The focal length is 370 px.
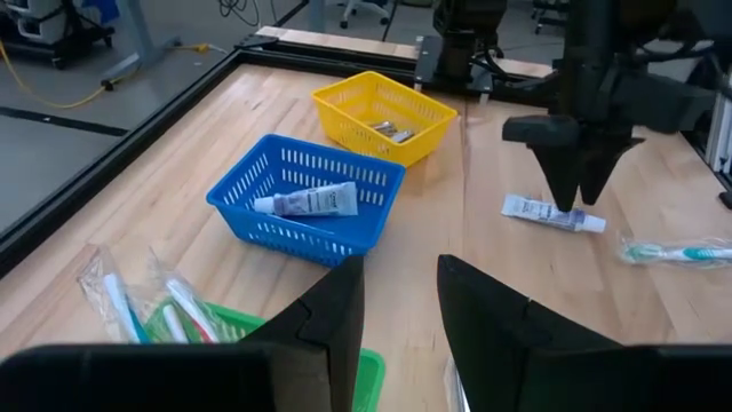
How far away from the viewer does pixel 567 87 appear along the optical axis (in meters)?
0.34

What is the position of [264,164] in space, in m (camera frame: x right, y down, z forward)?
(-0.109, -0.047, 0.387)

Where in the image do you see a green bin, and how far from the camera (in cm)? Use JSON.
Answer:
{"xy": [172, 309], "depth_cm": 23.0}

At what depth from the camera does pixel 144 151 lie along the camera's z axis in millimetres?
445

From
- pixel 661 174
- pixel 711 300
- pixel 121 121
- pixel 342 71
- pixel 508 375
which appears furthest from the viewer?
pixel 121 121

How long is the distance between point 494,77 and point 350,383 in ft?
2.05

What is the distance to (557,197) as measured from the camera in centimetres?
36.5

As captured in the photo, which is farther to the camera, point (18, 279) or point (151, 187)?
point (151, 187)

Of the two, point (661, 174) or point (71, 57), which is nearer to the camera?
point (661, 174)

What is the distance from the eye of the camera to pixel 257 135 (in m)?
0.49

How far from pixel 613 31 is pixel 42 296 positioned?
51.7 cm

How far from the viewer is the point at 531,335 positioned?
0.198ft

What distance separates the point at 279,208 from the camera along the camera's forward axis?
1.199 ft

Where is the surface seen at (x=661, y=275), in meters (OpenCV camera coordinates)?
(0.287, 0.065, 0.360)

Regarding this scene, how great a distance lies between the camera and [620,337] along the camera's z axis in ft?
1.01

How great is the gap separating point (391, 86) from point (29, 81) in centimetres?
275.4

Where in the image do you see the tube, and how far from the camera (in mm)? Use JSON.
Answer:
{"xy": [553, 214], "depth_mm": 399}

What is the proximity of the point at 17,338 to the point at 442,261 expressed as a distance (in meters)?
0.34

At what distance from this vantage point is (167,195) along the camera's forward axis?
0.39 meters
